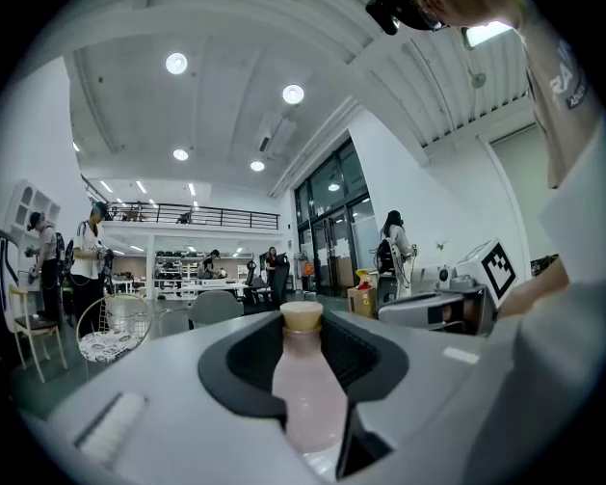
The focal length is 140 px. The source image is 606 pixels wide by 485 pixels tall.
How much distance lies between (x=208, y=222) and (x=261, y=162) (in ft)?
10.27

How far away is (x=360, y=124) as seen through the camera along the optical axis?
10.043ft

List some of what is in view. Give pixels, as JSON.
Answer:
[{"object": "pink bottle", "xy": [308, 396]}]

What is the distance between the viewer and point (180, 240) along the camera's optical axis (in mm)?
4516

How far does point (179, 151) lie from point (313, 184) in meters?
4.97

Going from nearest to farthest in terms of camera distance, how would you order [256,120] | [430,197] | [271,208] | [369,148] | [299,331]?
1. [299,331]
2. [430,197]
3. [369,148]
4. [256,120]
5. [271,208]

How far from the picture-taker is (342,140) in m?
4.05

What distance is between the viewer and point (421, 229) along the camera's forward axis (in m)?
2.06

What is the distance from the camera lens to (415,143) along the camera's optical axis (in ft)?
5.19

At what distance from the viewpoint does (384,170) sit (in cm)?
263.5

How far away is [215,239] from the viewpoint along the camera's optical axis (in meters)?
5.17

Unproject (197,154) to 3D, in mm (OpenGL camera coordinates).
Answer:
(-4085, 3415, -4430)

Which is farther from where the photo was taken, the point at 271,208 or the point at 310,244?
the point at 271,208

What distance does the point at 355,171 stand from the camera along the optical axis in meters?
3.92

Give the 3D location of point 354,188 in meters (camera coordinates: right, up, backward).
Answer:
(1.483, 1.573, -3.956)

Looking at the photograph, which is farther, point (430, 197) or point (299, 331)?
point (430, 197)

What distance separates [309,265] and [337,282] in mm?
1164

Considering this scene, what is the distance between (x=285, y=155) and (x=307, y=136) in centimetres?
123.7
